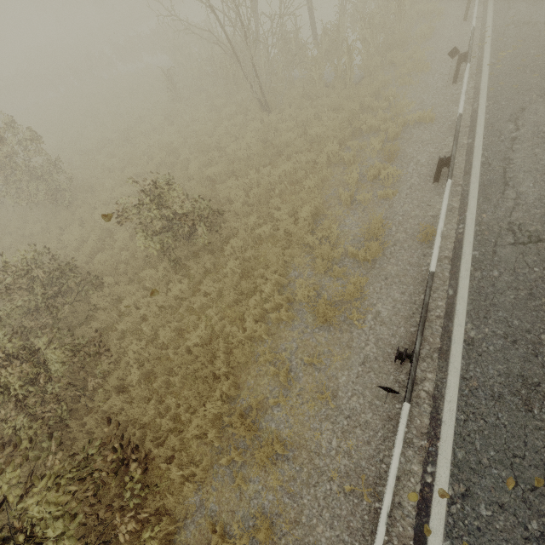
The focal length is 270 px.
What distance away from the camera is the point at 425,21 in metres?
12.6

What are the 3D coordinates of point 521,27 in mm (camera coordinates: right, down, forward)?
(8905, -8753, 9742)

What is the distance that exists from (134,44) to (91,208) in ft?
65.4

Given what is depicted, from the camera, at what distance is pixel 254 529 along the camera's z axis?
4.45 metres

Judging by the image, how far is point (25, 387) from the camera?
525cm

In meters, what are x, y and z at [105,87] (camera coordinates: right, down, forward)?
(-12.86, -14.23, 20.94)

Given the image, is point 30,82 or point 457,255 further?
point 30,82

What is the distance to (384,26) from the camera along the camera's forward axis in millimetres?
11914

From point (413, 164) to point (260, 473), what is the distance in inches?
335

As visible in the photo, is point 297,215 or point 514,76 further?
point 514,76

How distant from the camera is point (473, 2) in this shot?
12219 mm

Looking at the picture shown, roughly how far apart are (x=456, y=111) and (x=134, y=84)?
20.5 m

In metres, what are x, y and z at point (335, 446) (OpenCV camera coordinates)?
(1.10, 3.03, 4.75)

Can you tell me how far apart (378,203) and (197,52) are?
15.7m

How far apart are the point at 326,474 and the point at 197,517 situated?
241 cm

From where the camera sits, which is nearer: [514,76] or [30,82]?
[514,76]

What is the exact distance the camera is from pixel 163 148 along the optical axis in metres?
12.1

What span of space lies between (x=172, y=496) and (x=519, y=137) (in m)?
11.5

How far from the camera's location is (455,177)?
23.5 ft

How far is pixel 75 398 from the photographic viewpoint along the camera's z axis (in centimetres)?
674

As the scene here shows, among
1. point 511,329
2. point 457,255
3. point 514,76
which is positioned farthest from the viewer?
point 514,76

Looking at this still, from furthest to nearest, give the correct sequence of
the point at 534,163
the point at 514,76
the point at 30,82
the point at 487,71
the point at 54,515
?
the point at 30,82 → the point at 487,71 → the point at 514,76 → the point at 534,163 → the point at 54,515

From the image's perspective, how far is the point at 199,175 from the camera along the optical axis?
9945 mm
